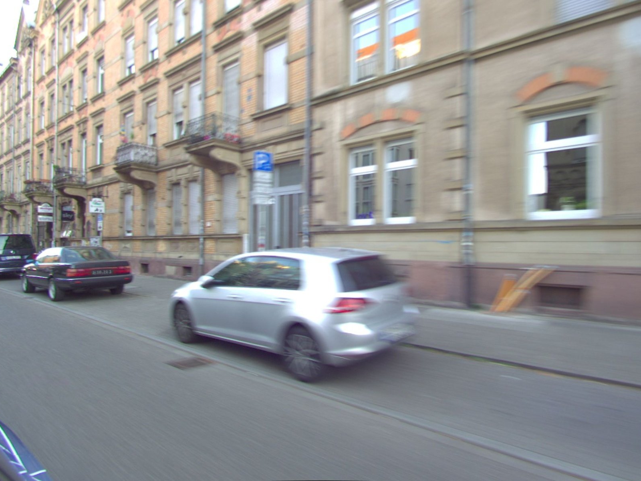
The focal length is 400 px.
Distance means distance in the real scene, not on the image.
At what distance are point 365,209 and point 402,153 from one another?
194 centimetres

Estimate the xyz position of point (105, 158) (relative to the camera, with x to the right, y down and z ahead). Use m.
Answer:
(-10.90, -4.03, 20.29)

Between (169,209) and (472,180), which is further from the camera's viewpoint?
(169,209)

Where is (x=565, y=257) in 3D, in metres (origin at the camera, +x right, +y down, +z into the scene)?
(4.30, 0.28, 6.99)

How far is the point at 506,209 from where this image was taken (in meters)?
7.65

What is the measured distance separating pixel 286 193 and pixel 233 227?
2.72 meters

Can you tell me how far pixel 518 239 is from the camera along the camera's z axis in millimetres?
7505

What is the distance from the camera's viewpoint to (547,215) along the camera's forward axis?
7.35m

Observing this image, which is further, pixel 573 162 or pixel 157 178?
pixel 157 178

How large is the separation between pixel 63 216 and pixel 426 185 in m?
21.9

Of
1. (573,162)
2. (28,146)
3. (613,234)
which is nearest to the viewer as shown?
(613,234)

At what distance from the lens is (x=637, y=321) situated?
20.7 ft

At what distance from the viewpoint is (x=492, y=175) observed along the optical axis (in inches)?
309

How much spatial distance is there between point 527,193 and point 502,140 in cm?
109

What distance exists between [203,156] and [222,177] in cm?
94

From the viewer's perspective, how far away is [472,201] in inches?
317

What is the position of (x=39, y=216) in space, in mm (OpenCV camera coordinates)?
(-19793, -1642, 28271)

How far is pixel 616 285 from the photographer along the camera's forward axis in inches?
254

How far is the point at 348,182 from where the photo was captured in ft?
33.1

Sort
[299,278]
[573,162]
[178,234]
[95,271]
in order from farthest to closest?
[178,234] > [573,162] > [95,271] > [299,278]

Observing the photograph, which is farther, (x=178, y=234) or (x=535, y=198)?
(x=178, y=234)

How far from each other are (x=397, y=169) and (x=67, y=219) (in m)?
21.0

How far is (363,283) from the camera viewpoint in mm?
4527
